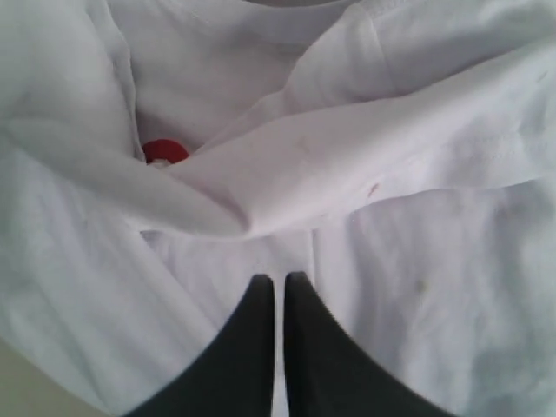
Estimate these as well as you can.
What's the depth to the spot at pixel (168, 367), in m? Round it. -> 0.21 meters.
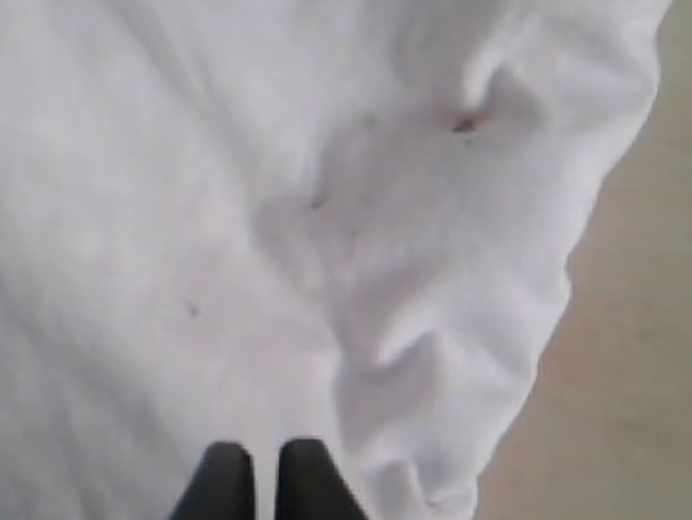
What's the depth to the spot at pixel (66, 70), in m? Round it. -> 0.21 meters.
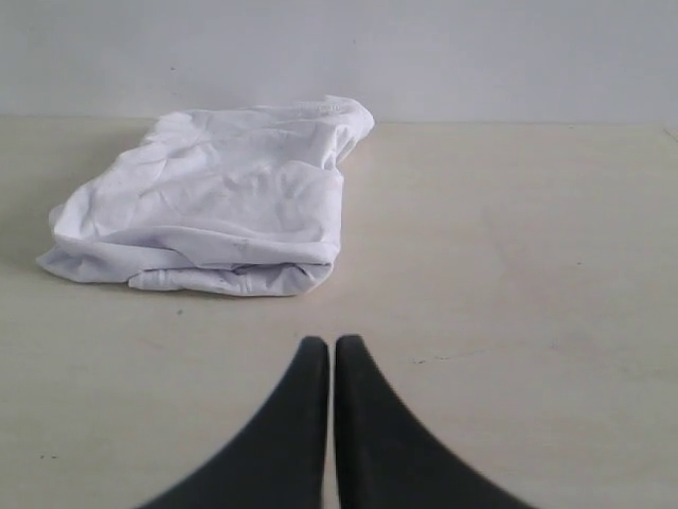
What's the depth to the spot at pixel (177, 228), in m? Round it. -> 0.41 meters.
